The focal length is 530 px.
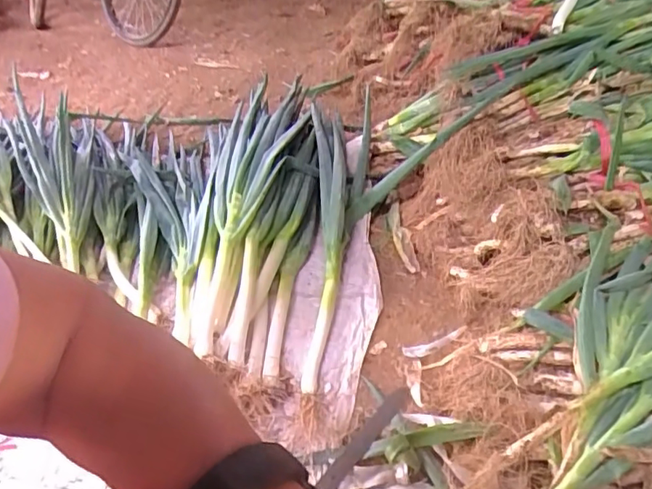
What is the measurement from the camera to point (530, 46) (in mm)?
1326

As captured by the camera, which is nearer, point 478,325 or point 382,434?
point 382,434

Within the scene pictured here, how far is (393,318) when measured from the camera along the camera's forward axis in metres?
1.061

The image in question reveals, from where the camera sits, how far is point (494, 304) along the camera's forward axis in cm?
100.7

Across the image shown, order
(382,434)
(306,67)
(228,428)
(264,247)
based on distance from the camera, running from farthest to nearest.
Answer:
(306,67) > (264,247) > (382,434) > (228,428)

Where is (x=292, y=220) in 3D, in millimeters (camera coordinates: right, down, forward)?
(-76, -54, 1215)

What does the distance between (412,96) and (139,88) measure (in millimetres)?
1164

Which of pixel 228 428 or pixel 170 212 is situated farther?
pixel 170 212

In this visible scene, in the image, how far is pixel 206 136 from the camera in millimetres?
1643

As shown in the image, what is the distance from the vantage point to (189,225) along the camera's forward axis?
1.295m

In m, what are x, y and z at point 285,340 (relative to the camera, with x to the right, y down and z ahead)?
(-0.080, 0.190, 1.040)

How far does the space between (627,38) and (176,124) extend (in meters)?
1.361

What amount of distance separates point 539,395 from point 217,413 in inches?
27.45

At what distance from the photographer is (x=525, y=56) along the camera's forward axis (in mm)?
1327

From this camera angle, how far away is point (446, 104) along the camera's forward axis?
1292mm

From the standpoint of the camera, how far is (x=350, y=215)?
1.305 meters

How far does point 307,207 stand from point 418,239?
285 millimetres

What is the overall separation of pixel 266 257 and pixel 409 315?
33.5 cm

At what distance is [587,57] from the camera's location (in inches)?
49.24

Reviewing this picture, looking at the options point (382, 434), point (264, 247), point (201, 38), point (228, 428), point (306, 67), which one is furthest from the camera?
point (201, 38)

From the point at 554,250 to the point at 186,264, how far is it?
76.5 centimetres

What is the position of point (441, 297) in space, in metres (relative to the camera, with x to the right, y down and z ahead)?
(0.240, 0.111, 1.097)

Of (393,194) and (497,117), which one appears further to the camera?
(393,194)
